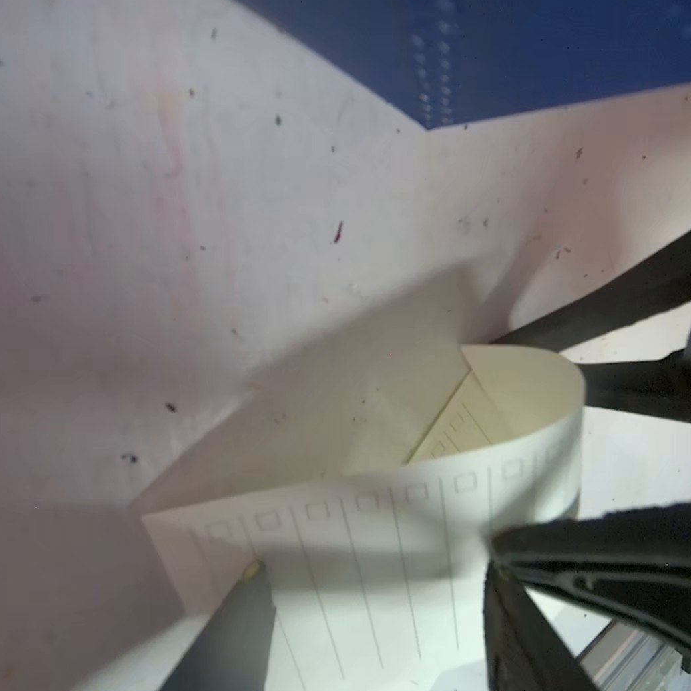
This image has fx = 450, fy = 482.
Question: Hey, is the white receipt within 0.8 inches of your fingertips right now?
Answer: yes

